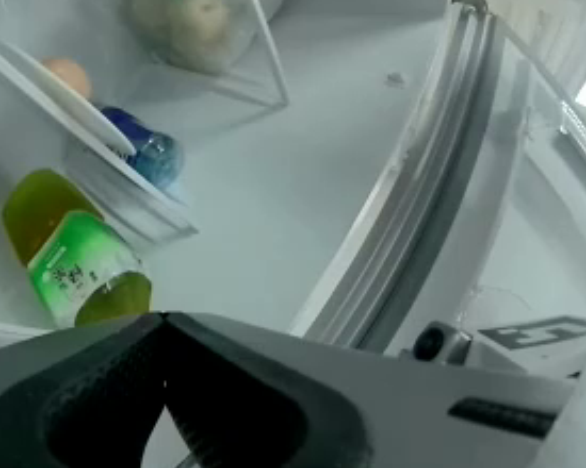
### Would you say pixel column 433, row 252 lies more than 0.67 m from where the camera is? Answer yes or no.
No

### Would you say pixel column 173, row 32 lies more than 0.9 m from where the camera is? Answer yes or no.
No

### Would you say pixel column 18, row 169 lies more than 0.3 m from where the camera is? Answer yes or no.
Yes

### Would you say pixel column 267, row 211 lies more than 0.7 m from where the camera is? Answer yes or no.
No

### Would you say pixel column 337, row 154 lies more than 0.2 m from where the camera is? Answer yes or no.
Yes

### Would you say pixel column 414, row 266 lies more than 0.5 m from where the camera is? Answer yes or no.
No

